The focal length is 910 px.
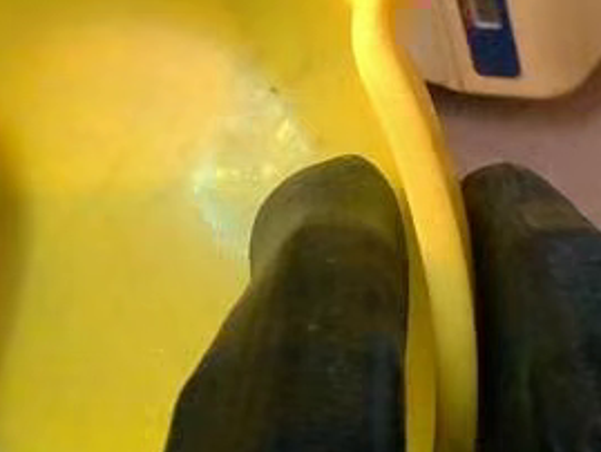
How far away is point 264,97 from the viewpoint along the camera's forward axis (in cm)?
11.9

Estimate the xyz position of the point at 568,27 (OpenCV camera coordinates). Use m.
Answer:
(0.089, -0.066, 0.289)

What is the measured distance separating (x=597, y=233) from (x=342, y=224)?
22 millimetres

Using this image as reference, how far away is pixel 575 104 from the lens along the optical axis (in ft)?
1.079

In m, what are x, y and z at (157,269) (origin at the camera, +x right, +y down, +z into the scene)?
(-0.020, 0.006, 0.129)

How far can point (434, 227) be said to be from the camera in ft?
0.237

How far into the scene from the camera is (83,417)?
0.133 meters

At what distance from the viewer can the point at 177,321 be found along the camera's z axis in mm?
128

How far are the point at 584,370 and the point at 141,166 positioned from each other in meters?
0.080

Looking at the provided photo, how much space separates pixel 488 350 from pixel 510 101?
0.283m

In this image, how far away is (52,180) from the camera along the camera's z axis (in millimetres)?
131

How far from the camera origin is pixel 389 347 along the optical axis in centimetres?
6.5

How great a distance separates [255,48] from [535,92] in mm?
203

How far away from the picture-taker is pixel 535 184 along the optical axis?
3.47 inches

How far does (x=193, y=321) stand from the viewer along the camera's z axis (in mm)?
127

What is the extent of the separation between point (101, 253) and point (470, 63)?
206 millimetres

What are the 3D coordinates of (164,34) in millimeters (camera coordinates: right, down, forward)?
(-19, -26, 122)
